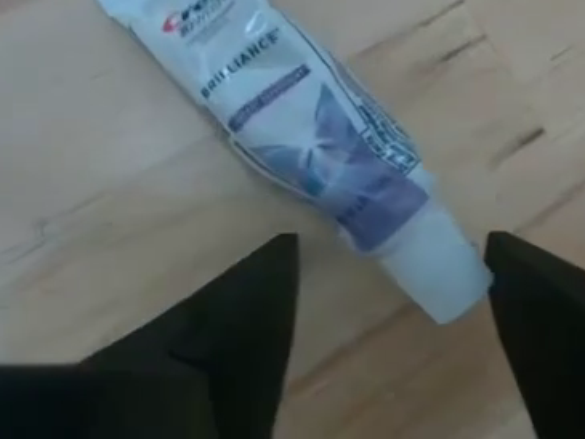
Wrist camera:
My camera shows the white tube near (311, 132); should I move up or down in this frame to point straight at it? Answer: up
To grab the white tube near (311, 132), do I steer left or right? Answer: left
